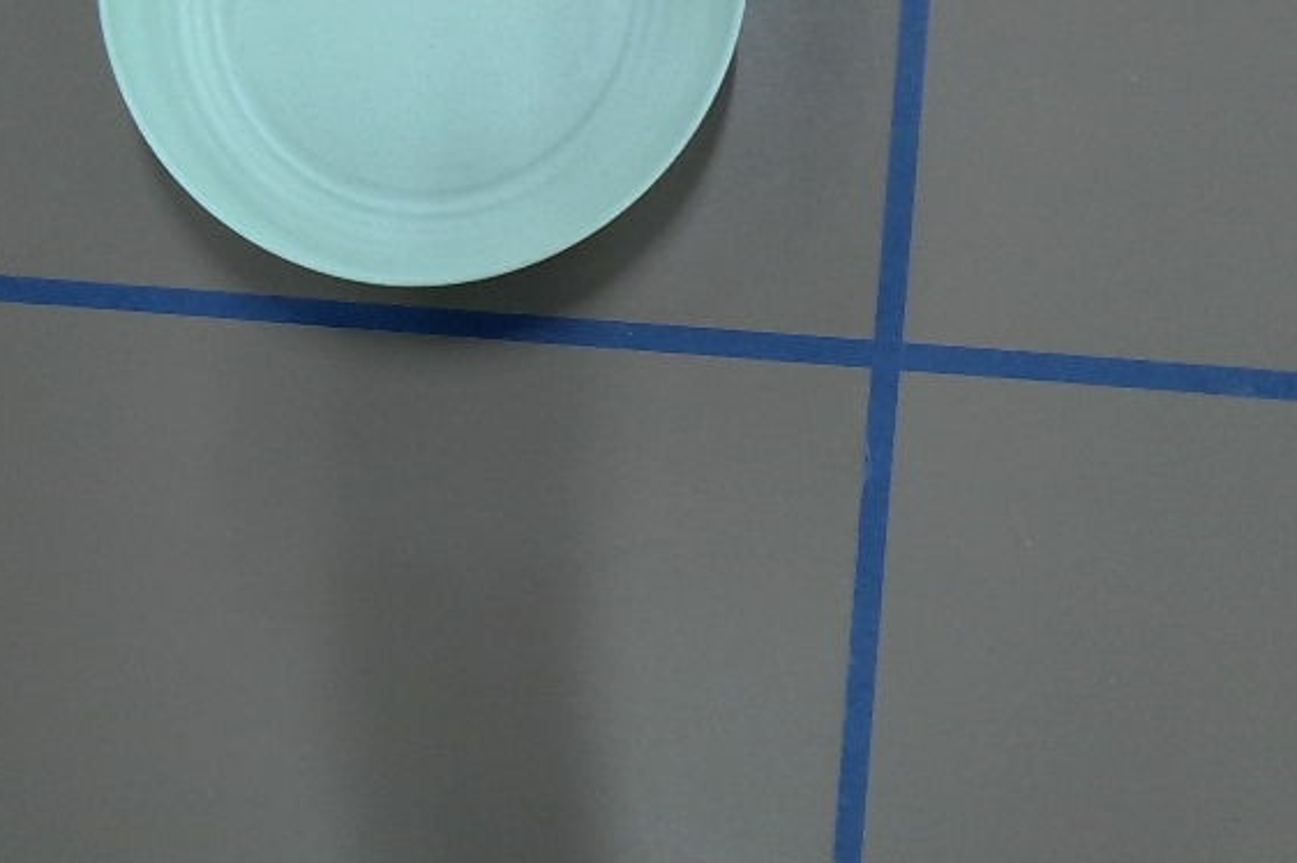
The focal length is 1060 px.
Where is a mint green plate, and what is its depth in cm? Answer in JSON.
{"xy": [416, 86], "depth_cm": 39.3}
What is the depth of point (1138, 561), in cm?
37.8
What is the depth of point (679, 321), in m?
0.39
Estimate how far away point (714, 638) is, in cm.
38.9
